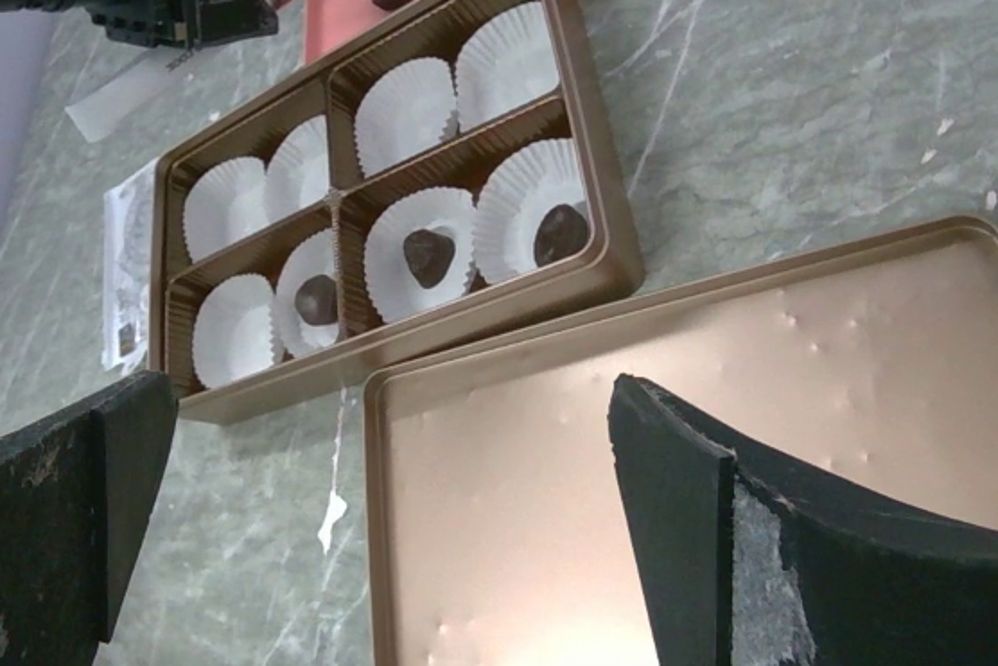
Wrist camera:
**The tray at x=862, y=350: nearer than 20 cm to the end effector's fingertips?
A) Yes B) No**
B

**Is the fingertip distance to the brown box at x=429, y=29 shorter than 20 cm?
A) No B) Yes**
A

